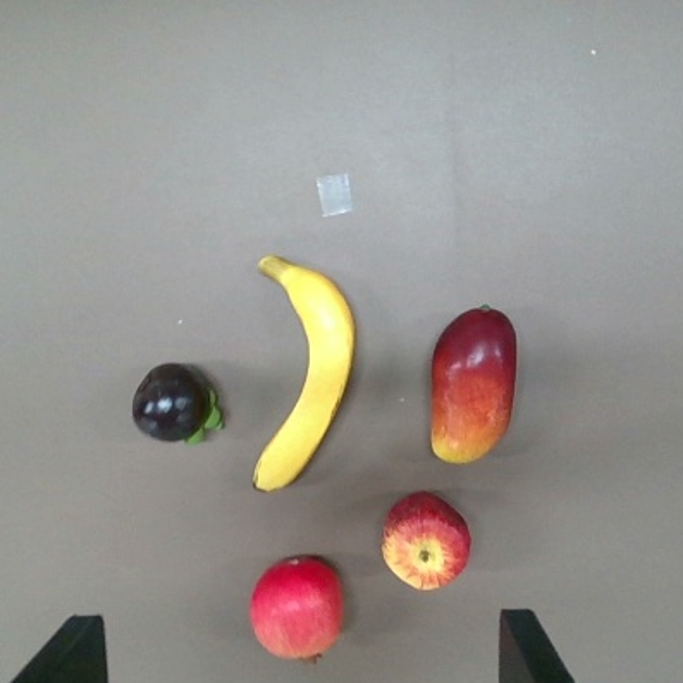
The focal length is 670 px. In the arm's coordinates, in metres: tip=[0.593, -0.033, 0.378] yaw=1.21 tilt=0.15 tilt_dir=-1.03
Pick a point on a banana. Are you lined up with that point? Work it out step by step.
Banana: pixel (319, 303)
Spot straight below the gripper: (381, 354)
Gap right in the image ~ -0.046 m
Gap up in the image ~ 0.045 m
Image right, in the arm's axes = (cos(yaw), sin(yaw)) = (cos(1.21), sin(1.21)) = (0.353, 0.936)
Image up, in the arm's axes = (-sin(yaw), cos(yaw)) = (-0.936, 0.353)
Move = gap right * image right + gap up * image up = -0.046 * (0.353, 0.936) + 0.045 * (-0.936, 0.353) = (-0.058, -0.027) m
New position = tip + move = (0.593, -0.033) + (-0.058, -0.027) = (0.535, -0.060) m
Distance to move = sqrt((-0.058)**2 + (-0.027)**2) = 0.064 m
Lined up (within 0.02 m)? 0.064 >= 0.02, so no
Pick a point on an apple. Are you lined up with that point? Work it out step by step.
Apple: pixel (425, 535)
Spot straight below the gripper: (381, 354)
Gap right in the image ~ 0.035 m
Gap up in the image ~ -0.129 m
Image right, in the arm's axes = (cos(yaw), sin(yaw)) = (cos(1.21), sin(1.21)) = (0.353, 0.936)
Image up, in the arm's axes = (-sin(yaw), cos(yaw)) = (-0.936, 0.353)
Move = gap right * image right + gap up * image up = 0.035 * (0.353, 0.936) + (-0.129) * (-0.936, 0.353) = (0.133, -0.013) m
New position = tip + move = (0.593, -0.033) + (0.133, -0.013) = (0.726, -0.046) m
Distance to move = sqrt(0.133**2 + (-0.013)**2) = 0.134 m
Lined up (within 0.02 m)? 0.134 >= 0.02, so no
